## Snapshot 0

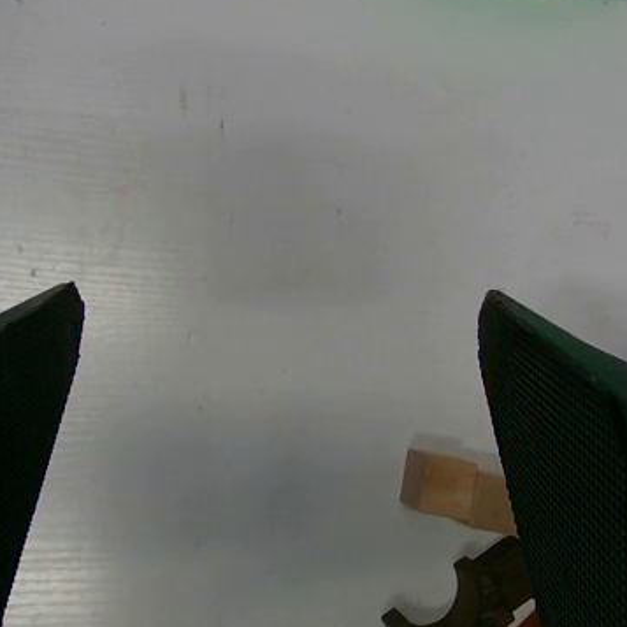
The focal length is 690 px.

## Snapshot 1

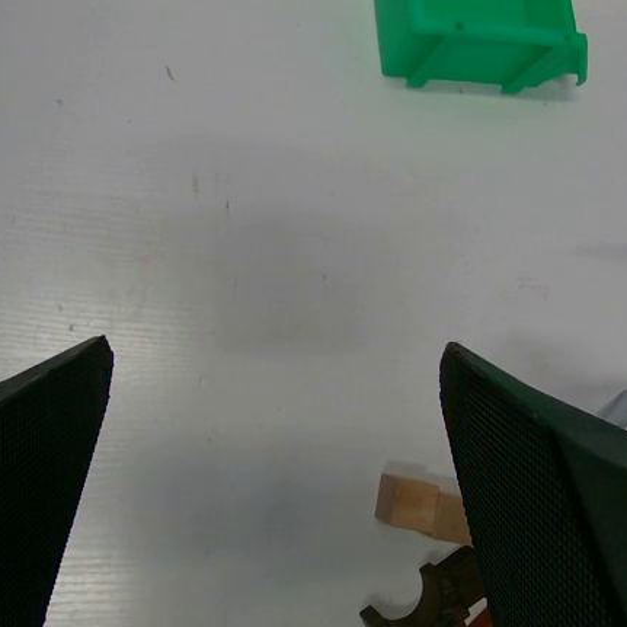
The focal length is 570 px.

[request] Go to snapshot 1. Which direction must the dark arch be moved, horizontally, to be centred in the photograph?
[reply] Left
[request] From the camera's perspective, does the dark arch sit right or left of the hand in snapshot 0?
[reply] Right
